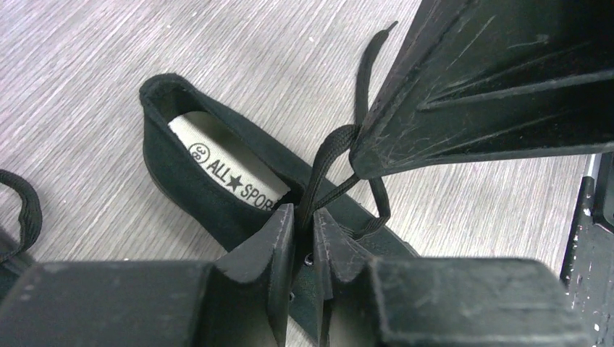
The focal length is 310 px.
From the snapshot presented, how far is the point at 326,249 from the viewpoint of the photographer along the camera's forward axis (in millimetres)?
91

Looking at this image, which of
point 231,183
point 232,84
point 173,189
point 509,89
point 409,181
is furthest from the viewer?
point 409,181

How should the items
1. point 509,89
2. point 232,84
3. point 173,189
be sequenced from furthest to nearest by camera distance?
point 232,84 > point 173,189 > point 509,89

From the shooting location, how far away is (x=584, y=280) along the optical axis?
0.276 meters

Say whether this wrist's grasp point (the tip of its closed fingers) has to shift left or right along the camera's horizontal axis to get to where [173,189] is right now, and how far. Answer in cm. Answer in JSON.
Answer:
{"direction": "left", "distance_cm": 6.6}

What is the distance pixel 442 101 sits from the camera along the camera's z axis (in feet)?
0.310

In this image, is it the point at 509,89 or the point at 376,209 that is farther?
the point at 376,209

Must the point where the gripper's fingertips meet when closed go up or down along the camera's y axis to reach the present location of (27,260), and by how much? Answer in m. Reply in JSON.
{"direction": "down", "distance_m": 0.027}

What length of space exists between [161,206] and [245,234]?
0.070m

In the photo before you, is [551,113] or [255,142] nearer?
[551,113]

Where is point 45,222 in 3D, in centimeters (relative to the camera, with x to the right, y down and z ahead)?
(-15.0, 2.8, 17.8)

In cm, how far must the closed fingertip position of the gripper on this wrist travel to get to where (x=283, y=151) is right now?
5.0

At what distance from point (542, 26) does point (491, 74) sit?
0.015 metres

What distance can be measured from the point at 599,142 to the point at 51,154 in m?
0.256

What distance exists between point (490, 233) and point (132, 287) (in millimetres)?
289

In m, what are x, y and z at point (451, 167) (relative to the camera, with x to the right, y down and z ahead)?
(0.123, -0.006, 0.265)

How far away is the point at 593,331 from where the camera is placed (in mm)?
264

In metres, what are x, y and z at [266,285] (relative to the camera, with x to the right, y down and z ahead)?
(-0.008, 0.023, 0.065)

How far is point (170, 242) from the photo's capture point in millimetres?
194

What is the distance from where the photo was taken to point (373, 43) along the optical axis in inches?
10.69

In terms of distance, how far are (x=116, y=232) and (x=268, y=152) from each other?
0.104 metres

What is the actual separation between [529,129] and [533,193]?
23.3 centimetres

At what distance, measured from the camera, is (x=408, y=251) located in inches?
7.93

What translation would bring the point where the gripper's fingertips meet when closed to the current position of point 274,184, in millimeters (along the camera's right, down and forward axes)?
(-17, -12, 43)

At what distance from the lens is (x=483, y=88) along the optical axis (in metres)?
0.090

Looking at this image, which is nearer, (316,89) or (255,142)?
(255,142)

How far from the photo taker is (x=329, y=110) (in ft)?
0.806
